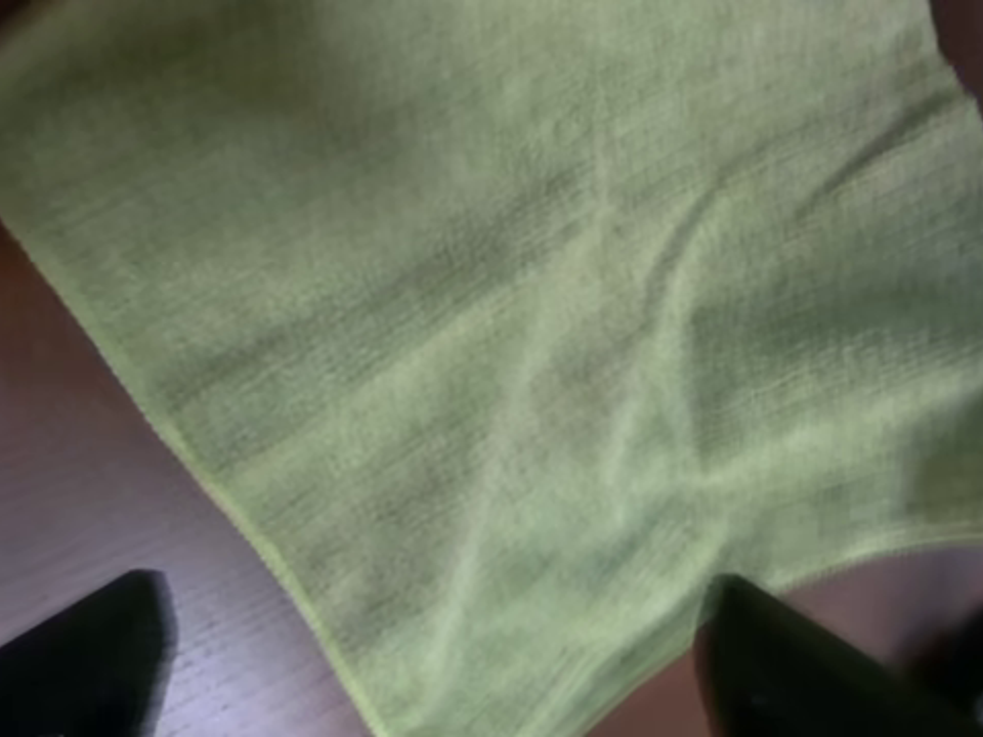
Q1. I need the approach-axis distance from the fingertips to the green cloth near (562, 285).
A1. 15.0 centimetres

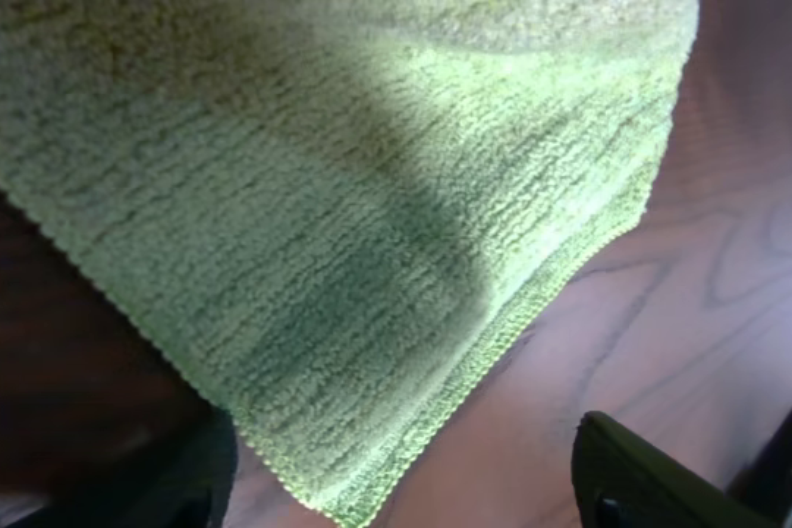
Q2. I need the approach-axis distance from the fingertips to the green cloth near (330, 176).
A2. 3.2 centimetres

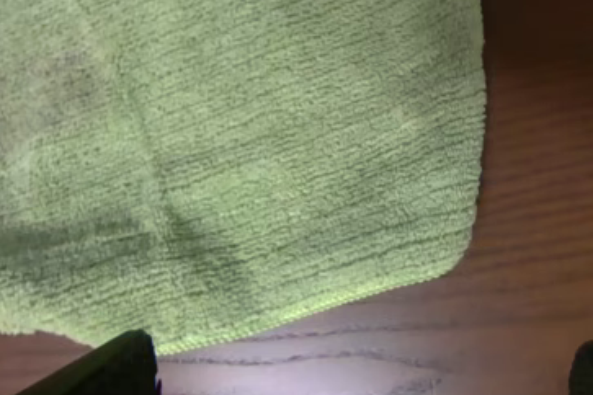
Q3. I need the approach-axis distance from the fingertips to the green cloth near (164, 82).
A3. 13.7 centimetres

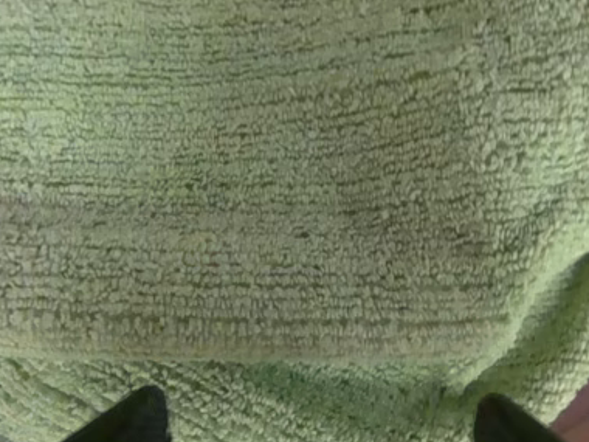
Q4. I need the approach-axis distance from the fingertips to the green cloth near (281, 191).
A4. 5.6 centimetres

